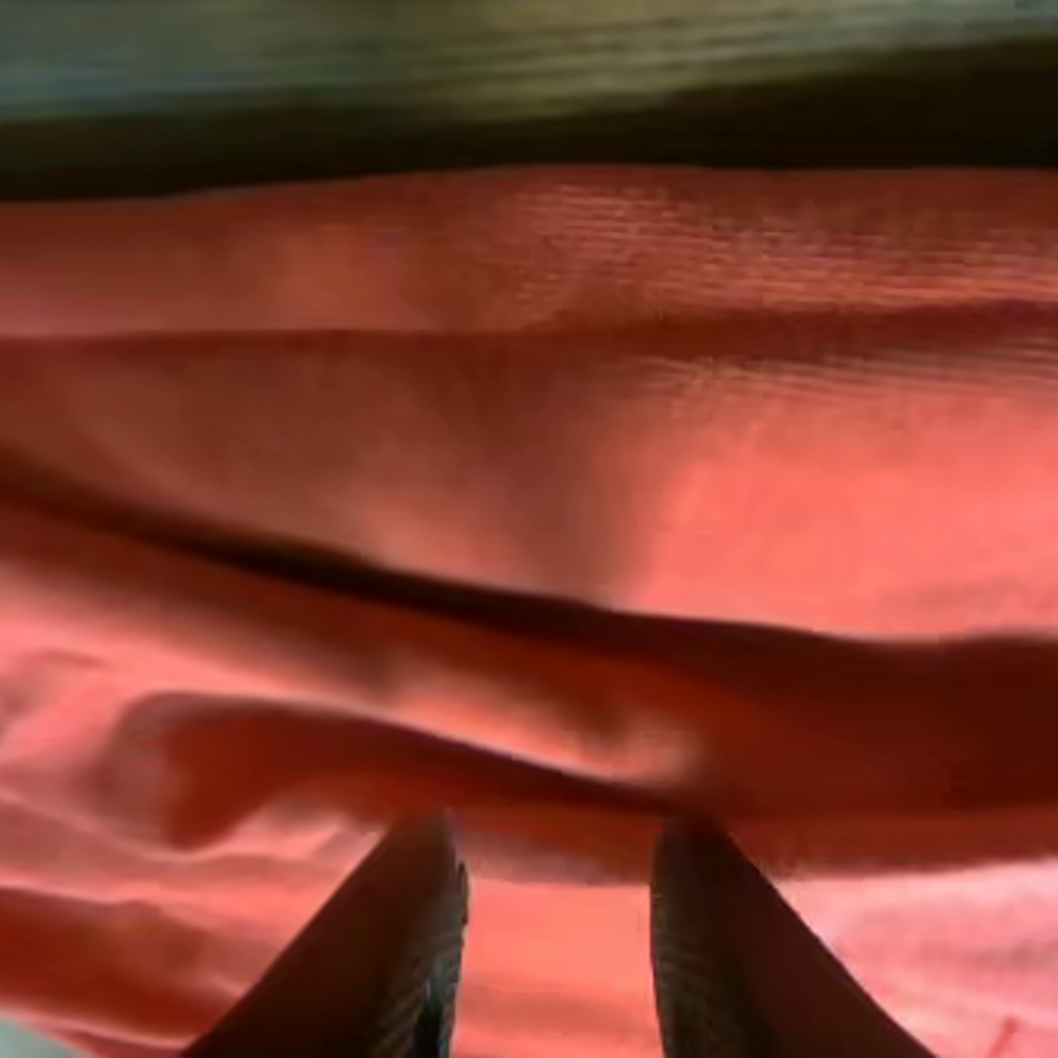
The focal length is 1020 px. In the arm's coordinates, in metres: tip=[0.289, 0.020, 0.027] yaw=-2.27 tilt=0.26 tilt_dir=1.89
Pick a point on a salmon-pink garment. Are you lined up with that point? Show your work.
Salmon-pink garment: pixel (933, 519)
Going straight down, the gripper lands at: (575, 716)
Gap right in the image ≈ 0.032 m
Gap up in the image ≈ 0.028 m
Image right, in the arm's axes = (cos(yaw), sin(yaw)) = (cos(-2.27), sin(-2.27)) = (-0.644, -0.765)
Image up, in the arm's axes = (-sin(yaw), cos(yaw)) = (0.765, -0.644)
Move = gap right · image right + gap up · image up = 0.032 · (-0.644, -0.765) + 0.028 · (0.765, -0.644) = (0.001, -0.043) m
Goal = tip + move = (0.289, 0.020) + (0.001, -0.043) = (0.290, -0.023) m
Length of the move = √(0.001² + (-0.043)²) = 0.043 m
Lined up (within 0.02 m)? 0.043 ≥ 0.02, so no
